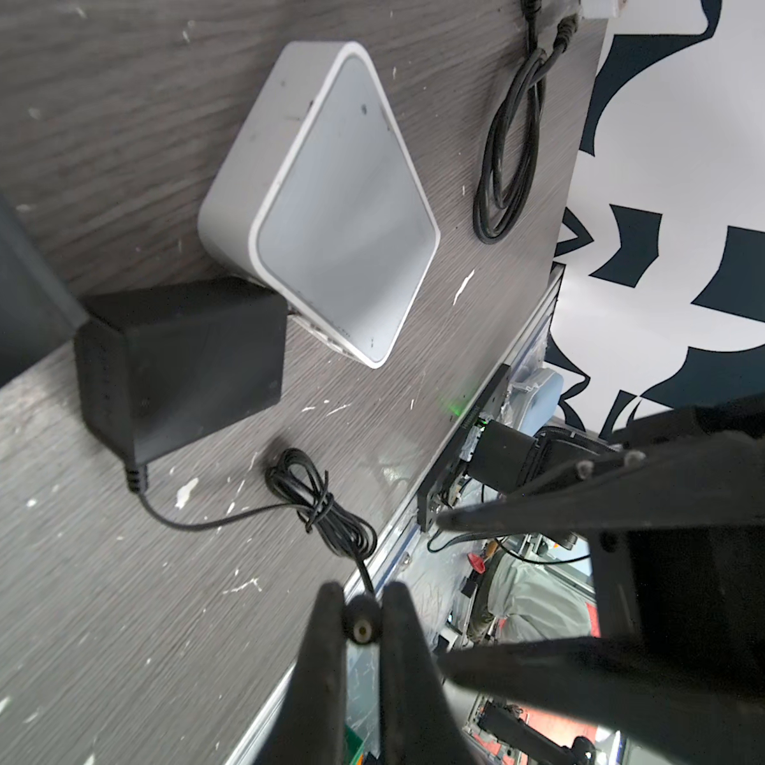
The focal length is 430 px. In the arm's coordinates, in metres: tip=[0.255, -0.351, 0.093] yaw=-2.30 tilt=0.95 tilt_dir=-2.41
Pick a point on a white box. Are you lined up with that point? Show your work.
White box: pixel (315, 216)
Where the gripper would land if it went straight down: (143, 456)
Error right in the picture: about 0.058 m
Error up in the picture: about 0.061 m
Picture right, in the arm's axes = (cos(yaw), sin(yaw)) = (cos(-2.30), sin(-2.30)) = (-0.666, -0.746)
Picture up, in the arm's axes = (-sin(yaw), cos(yaw)) = (0.746, -0.666)
Move = error right * picture right + error up * picture up = 0.058 * (-0.666, -0.746) + 0.061 * (0.746, -0.666) = (0.007, -0.084) m
Target = tip + move = (0.255, -0.351) + (0.007, -0.084) = (0.262, -0.435) m
Distance to move = sqrt(0.007^2 + (-0.084)^2) = 0.084 m
Lined up (within 0.02 m)? 0.084 >= 0.02, so no
